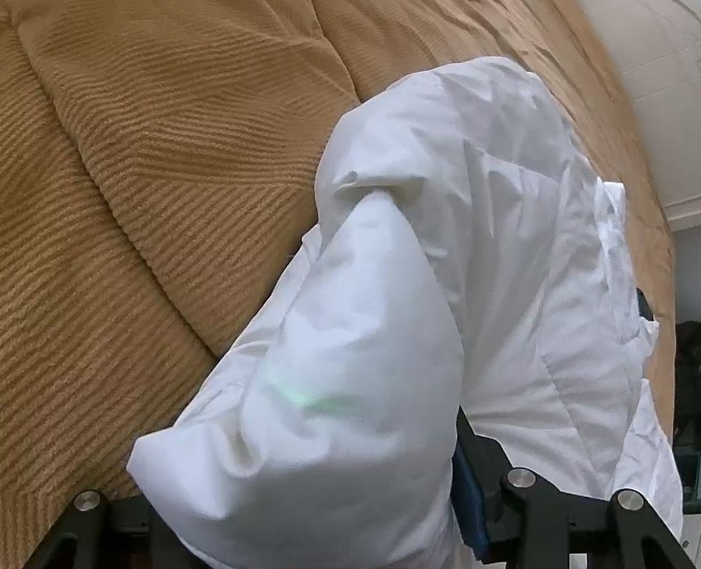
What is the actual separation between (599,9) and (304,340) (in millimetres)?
1846

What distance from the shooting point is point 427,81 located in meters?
0.13

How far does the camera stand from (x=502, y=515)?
0.226 feet

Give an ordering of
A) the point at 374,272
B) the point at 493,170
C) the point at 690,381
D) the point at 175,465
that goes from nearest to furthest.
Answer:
the point at 175,465
the point at 374,272
the point at 493,170
the point at 690,381

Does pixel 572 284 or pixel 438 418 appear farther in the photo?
pixel 572 284

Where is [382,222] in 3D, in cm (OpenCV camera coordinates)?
(0.8, -1.5, 9.2)

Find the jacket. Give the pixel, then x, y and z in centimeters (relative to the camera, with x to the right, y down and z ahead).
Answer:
(522, 236), at (6.9, -2.0, 14.6)

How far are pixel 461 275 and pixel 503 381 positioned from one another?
5.4 centimetres

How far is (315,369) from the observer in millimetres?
70

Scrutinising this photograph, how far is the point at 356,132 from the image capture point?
116 millimetres

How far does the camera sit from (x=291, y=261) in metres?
0.12

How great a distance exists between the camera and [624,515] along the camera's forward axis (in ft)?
0.19

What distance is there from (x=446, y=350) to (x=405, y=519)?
0.126ft

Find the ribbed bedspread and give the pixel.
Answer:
[86, 199]

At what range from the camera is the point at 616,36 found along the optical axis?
1.08 meters

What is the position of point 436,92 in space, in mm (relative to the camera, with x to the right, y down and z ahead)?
(31, -71, 128)

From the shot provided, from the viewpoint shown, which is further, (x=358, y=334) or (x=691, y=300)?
(x=691, y=300)

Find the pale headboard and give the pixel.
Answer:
(671, 68)

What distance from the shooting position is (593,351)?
0.16 metres
